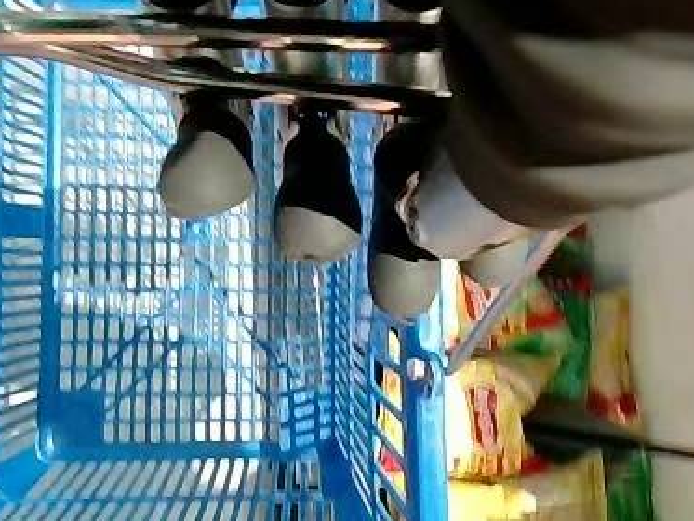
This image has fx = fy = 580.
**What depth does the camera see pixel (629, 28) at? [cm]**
Approximately 5.2 centimeters.

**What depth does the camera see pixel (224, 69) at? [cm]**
Approximately 11.2 centimeters.

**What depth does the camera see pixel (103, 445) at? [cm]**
Approximately 44.2 centimeters.

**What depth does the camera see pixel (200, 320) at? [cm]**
Approximately 45.2 centimeters.

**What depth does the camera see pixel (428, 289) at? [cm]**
Approximately 12.2 centimeters.

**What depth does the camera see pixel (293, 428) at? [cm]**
Approximately 45.7 centimeters.

